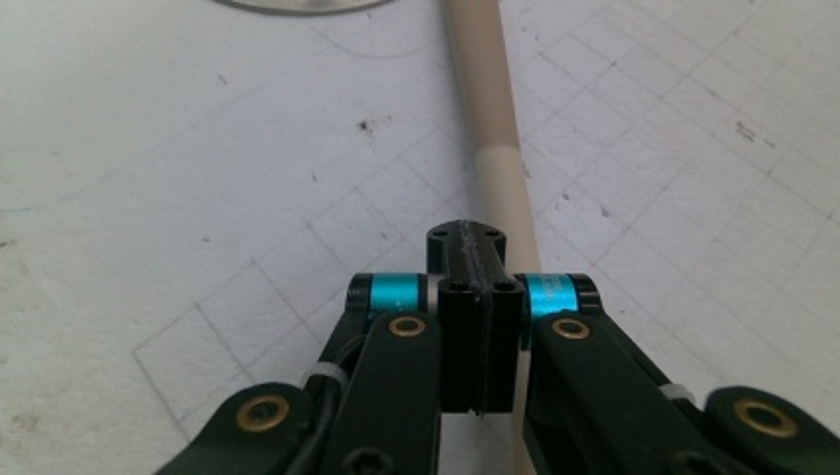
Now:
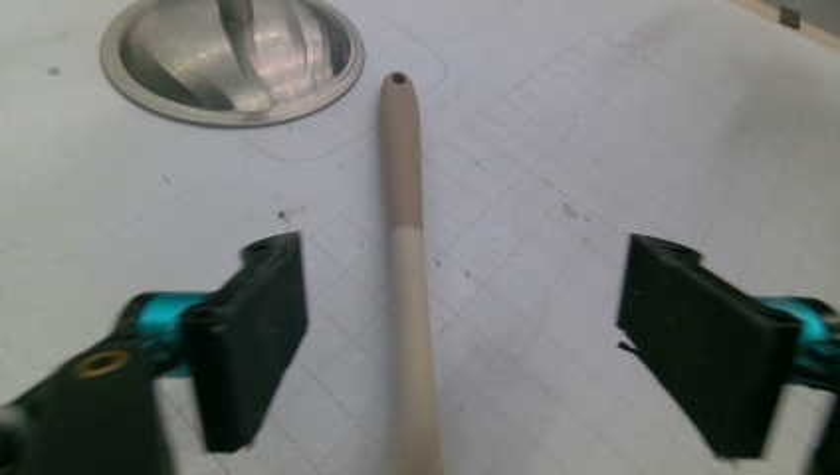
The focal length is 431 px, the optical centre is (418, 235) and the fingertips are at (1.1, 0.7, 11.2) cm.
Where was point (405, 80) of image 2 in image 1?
out of view
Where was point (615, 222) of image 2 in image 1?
[810, 149]
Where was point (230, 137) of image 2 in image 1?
[298, 26]
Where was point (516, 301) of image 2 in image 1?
[673, 252]
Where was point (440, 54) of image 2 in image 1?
out of view
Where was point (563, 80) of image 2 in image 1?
out of view
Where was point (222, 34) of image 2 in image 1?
out of view
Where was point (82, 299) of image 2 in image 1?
[130, 223]
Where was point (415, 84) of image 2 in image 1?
out of view
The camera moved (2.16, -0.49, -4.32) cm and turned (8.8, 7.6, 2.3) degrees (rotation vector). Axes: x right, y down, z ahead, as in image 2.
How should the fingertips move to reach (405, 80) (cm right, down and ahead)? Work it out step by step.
Match in image 1: out of view, so can't triangulate
Estimated depth: about 25.4 cm
Right of the camera = (x - centre x) * depth / focal length = (405 - 418) * 25.4 / 431 = -0.8 cm
Down from the camera = (y - centre y) * depth / focal length = (80 - 235) * 25.4 / 431 = -9.1 cm
Offset = (right, down, depth) - fingertips = (-0.8, -9.1, 25.4) - (1.1, 0.7, 11.2) = (-1.9, -9.8, 14.2) cm
Between the fingers? no
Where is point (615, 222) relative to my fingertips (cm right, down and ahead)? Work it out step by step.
Match in image 1: (810, 149)
Lens distortion: small
Corrected for the turn = (810, 149) rotated by (-8.8, -7.6, -2.3) degrees = (708, 209)
Shift in x = 708 - 615 = 93 px
Pixels from centre = 708 - 418 = 290 px
Depth = (focal length * move right - pixels from centre * move ahead) / shift = (431 * 2.16 - 290 * (-4.32)) / 93 = (930.96 - (-1252.8)) / 93 = 2183.76 / 93 = 23.5 cm
Right of the camera = (x - centre x) * depth / focal length = (615 - 418) * 23.5 / 431 = 10.7 cm
Down from the camera = (y - centre y) * depth / focal length = (222 - 235) * 23.5 / 431 = -0.7 cm
Offset = (right, down, depth) - fingertips = (10.7, -0.7, 23.5) - (1.1, 0.7, 11.2) = (9.6, -1.4, 12.3) cm
Between the fingers? no
